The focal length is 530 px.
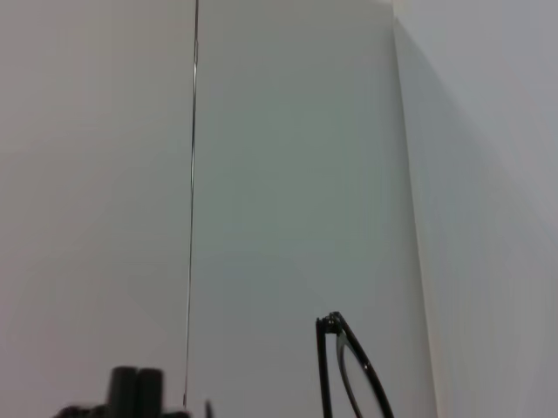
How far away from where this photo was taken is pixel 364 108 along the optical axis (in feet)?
2.653

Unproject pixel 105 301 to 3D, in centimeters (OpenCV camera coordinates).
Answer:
(-23.7, 12.1, 70.1)

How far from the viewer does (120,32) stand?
2.410 ft

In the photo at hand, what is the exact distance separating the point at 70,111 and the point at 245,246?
0.302 metres

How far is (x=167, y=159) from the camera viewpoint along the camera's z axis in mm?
749

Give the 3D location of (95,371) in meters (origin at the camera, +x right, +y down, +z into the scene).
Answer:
(-0.243, 0.207, 0.684)

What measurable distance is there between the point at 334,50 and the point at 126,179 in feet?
1.193

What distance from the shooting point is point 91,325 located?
693 millimetres

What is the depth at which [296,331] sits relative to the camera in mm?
750

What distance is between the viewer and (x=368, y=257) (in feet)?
2.598

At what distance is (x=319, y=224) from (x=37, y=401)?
0.436m

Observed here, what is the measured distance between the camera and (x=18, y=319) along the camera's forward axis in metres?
0.682

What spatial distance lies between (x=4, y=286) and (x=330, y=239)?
441 millimetres

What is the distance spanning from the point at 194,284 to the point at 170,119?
0.774 feet

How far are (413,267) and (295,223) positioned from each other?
0.644 feet

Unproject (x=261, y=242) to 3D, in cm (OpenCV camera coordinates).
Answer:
(-3.3, 4.6, 75.7)

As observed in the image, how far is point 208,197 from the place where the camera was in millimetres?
749

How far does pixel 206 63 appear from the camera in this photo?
75.6 cm
